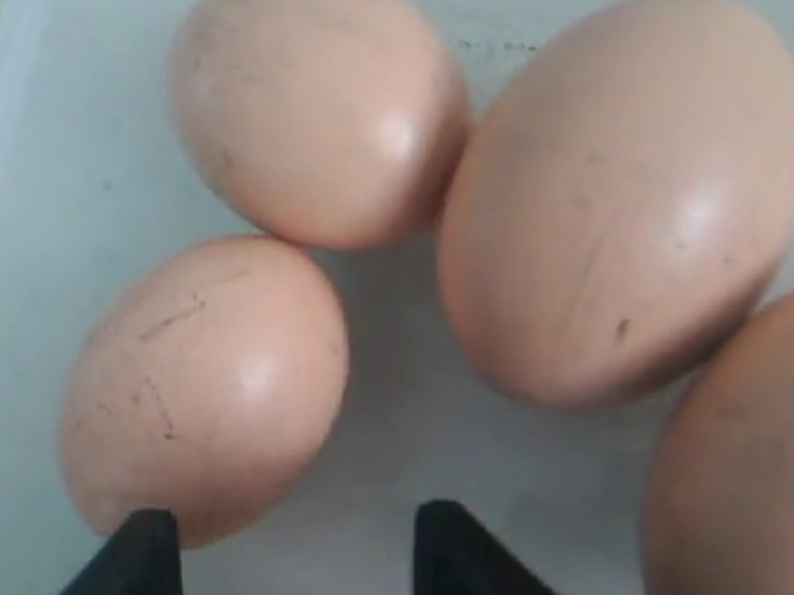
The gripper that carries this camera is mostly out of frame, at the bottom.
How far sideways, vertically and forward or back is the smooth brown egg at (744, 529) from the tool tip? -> Travel 46 millimeters right, 22 millimeters up and 23 millimeters back.
